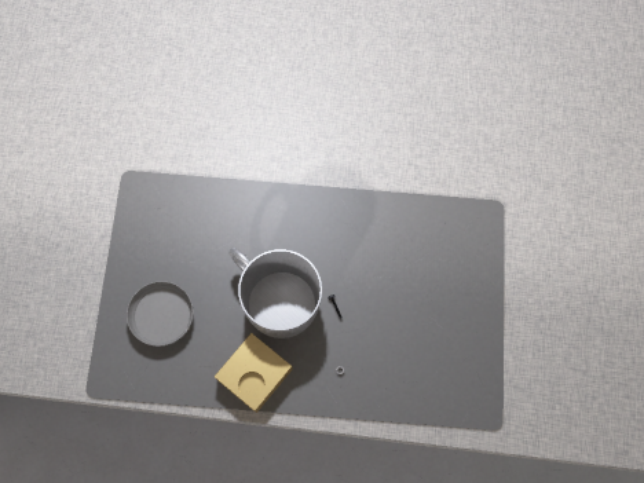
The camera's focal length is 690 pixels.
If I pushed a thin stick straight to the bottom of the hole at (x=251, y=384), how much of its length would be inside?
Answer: approx. 0.9cm
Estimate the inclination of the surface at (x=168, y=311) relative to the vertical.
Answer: approx. 90 degrees
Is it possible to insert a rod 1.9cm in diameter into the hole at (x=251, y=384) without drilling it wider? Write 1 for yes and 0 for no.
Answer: 1
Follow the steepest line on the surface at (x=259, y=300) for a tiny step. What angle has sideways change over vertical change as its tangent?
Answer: approx. 90 degrees
